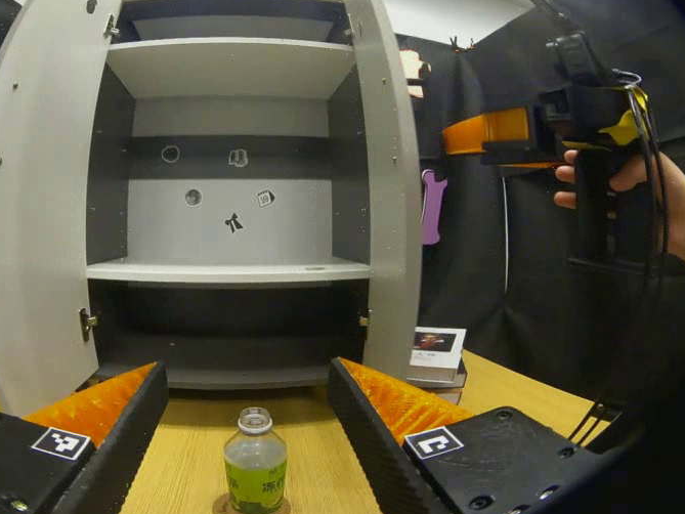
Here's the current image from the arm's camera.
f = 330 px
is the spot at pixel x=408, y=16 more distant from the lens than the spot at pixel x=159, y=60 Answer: Yes.
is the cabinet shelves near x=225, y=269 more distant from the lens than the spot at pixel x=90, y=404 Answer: Yes.
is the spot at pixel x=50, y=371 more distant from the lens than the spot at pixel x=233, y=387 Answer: No.
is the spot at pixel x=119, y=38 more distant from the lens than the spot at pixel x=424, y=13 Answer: No.
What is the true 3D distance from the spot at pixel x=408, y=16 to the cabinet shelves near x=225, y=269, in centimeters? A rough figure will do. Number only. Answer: 135
